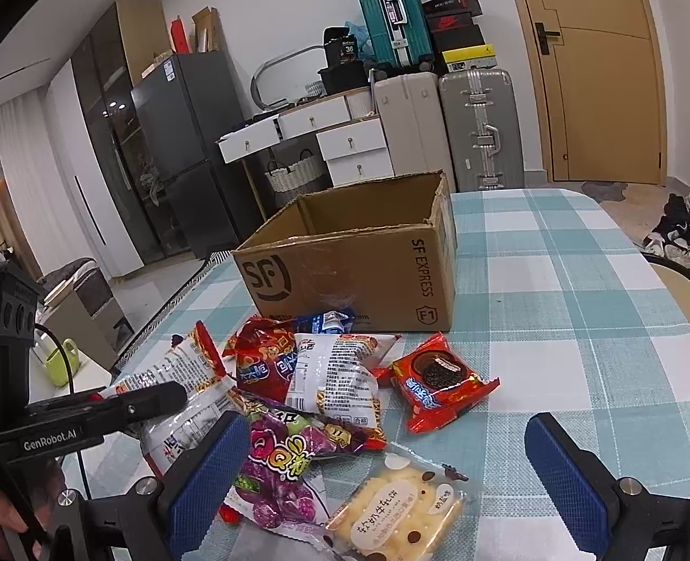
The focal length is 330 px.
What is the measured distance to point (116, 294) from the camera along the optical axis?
8.738ft

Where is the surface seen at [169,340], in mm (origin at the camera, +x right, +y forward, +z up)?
(-268, 449, -82)

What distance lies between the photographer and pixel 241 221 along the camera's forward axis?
2.173 m

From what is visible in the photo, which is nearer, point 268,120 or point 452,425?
point 452,425

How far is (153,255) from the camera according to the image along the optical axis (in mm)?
2663

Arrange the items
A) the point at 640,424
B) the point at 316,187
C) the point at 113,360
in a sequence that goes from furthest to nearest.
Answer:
1. the point at 316,187
2. the point at 113,360
3. the point at 640,424

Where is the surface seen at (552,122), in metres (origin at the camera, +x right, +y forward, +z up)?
(1.219, 1.598, 1.031)

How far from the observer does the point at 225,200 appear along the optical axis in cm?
206.3

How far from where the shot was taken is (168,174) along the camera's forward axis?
2058 mm

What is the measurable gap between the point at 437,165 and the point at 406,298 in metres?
1.487

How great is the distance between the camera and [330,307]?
30.2 centimetres

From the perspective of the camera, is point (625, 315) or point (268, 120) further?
point (268, 120)

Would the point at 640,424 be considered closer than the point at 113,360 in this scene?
Yes

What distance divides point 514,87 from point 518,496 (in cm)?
213.7

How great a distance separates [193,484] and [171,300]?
2171 mm

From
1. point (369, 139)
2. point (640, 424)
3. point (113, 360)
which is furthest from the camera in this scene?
point (369, 139)

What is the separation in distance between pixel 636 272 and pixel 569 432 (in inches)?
9.51

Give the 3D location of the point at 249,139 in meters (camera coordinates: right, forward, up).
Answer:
(-0.568, 1.749, 0.822)

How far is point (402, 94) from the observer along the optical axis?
55.90 inches

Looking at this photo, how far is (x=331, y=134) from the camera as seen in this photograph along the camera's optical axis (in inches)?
64.75

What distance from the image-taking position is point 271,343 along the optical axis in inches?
9.61

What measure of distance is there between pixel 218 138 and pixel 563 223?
7.037 feet

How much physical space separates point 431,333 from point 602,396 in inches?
6.07
